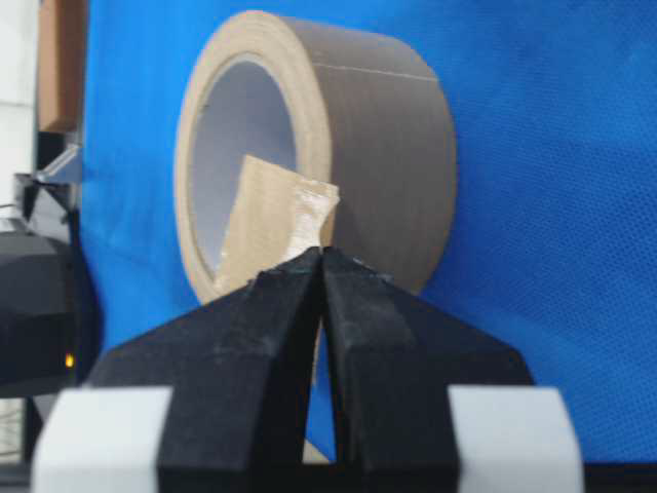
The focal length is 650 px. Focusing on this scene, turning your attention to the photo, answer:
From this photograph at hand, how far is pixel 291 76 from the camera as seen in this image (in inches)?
7.08

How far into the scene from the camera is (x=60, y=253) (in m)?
0.519

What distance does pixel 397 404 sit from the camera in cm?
6.7

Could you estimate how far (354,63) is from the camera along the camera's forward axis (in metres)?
0.182

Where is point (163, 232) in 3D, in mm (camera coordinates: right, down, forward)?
(-92, -6, 391)

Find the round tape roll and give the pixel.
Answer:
(339, 144)

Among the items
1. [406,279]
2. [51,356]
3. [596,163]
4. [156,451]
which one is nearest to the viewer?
[156,451]

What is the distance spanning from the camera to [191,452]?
60mm

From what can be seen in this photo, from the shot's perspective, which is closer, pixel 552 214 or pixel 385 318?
pixel 385 318

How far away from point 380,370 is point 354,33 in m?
0.150

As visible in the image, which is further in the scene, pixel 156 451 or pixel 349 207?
pixel 349 207

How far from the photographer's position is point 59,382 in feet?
1.733

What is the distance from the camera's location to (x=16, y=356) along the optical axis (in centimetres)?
49.9

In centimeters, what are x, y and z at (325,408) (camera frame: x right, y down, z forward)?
(0.3, 6.3, 24.8)

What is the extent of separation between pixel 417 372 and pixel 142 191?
372 mm

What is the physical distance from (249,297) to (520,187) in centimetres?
10.3

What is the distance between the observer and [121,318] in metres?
0.458

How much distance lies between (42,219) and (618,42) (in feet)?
1.674
